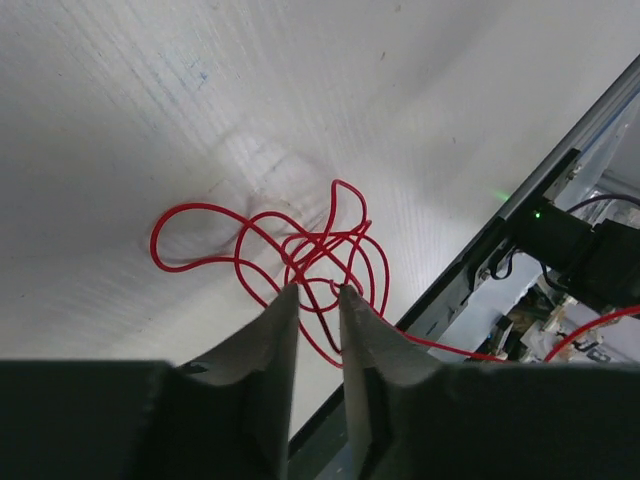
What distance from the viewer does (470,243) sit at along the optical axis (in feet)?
1.251

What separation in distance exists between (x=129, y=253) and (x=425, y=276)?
26.1cm

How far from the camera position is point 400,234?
246 mm

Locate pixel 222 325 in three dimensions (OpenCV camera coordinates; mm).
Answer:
(-43, 33, 171)

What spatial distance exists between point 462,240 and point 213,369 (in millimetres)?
318

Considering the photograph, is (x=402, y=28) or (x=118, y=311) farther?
(x=402, y=28)

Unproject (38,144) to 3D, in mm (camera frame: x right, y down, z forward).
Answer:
(-64, -24, 86)

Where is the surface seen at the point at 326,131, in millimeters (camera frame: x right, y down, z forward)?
(2, -45, 150)

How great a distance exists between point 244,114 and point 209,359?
0.249 feet

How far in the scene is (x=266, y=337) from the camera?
91mm

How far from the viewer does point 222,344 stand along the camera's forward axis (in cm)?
8.8

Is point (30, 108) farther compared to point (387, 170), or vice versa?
point (387, 170)

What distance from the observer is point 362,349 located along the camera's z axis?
85mm

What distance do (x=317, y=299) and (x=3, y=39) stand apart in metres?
0.171

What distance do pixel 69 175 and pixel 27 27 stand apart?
0.106 feet

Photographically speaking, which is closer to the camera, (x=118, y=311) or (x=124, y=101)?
(x=124, y=101)

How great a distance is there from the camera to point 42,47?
0.254ft

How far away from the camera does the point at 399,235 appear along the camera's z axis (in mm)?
246

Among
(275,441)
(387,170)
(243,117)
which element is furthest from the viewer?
(387,170)

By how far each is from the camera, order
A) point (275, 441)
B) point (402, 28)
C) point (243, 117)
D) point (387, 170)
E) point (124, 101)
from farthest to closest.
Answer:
1. point (387, 170)
2. point (402, 28)
3. point (243, 117)
4. point (124, 101)
5. point (275, 441)

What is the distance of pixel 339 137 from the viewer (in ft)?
0.515

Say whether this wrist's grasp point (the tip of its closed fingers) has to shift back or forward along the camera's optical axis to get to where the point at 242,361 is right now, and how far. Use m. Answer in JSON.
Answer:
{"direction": "back", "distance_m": 0.074}

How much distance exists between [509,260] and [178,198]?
1.476 ft

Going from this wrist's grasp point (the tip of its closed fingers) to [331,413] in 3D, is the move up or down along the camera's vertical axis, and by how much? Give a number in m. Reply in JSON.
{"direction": "down", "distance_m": 0.146}

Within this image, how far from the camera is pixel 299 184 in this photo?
6.12 inches

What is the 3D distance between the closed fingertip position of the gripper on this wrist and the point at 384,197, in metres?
0.081

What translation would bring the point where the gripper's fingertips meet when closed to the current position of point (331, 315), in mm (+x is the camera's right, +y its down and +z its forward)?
(8, 25, 97)
